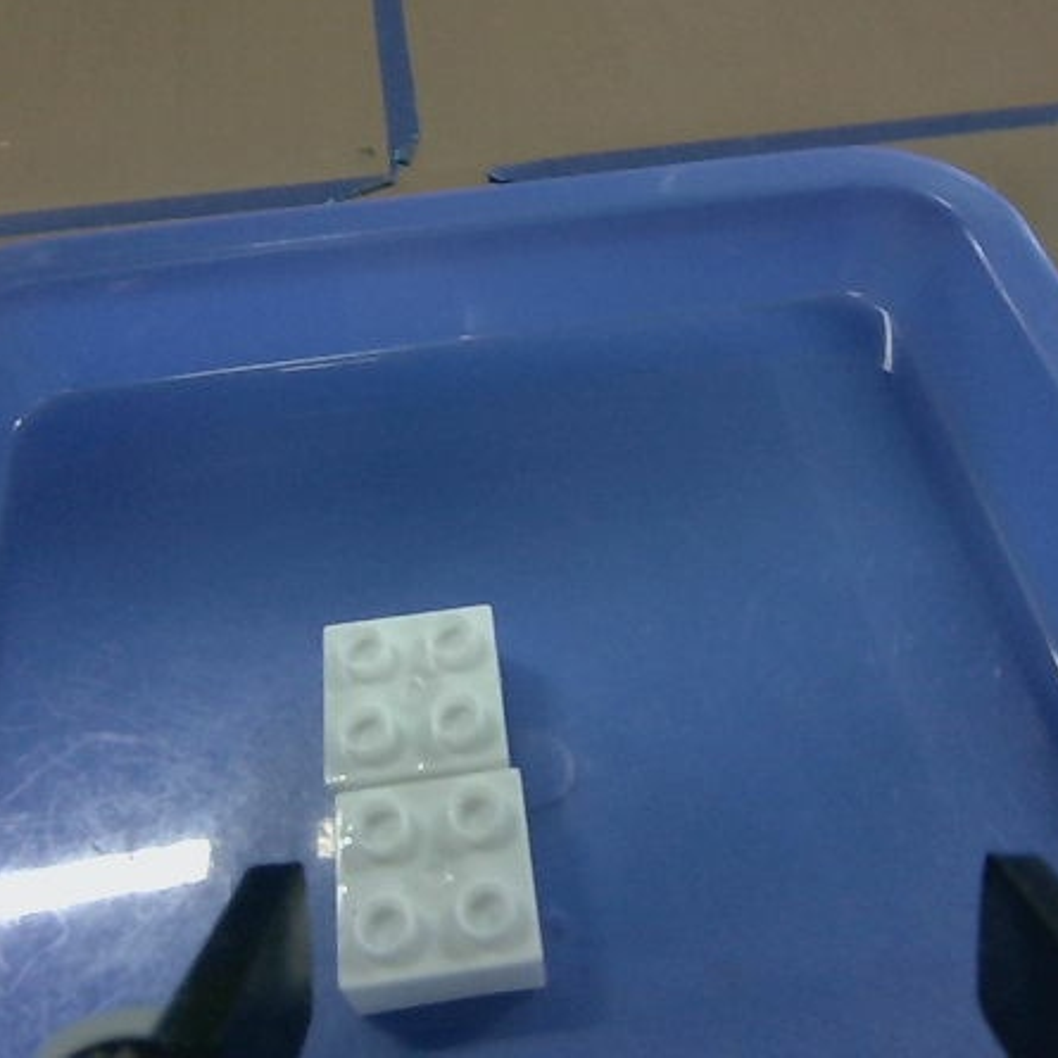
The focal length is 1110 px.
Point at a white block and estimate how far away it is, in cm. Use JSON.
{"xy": [438, 926], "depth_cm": 17.9}
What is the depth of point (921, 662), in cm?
22.5
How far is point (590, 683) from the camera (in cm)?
22.4
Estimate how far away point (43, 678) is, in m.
0.226
